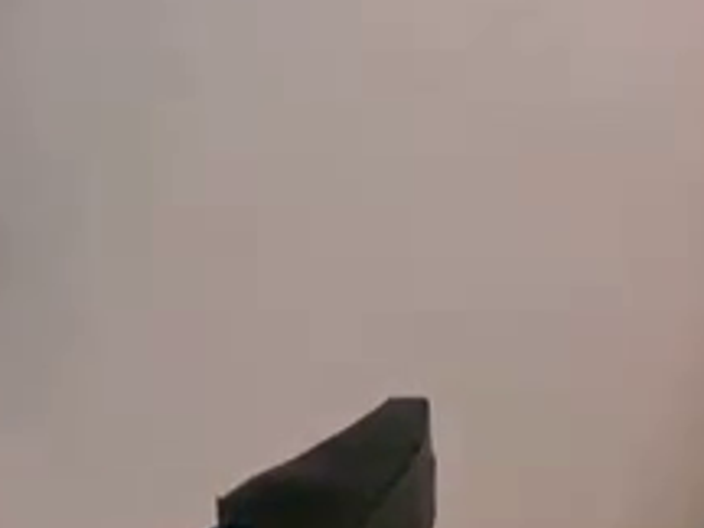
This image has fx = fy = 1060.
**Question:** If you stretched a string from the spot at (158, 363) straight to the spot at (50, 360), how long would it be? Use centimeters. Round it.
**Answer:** ~2 cm

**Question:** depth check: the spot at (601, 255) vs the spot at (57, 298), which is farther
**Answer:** The spot at (57, 298).

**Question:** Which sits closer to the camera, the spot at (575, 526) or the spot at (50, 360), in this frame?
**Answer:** Looks like the spot at (575, 526).

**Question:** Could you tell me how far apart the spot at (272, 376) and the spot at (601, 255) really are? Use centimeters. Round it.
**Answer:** They're about 6 cm apart.

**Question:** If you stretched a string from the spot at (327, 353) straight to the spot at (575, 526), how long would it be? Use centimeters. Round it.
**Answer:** Looks like 5 cm.

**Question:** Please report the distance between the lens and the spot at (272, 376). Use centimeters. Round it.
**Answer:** Close to 18 cm.

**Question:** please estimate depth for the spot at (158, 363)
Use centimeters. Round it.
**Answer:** Close to 19 cm.

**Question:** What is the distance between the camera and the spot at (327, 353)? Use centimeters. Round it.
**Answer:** Around 18 cm.

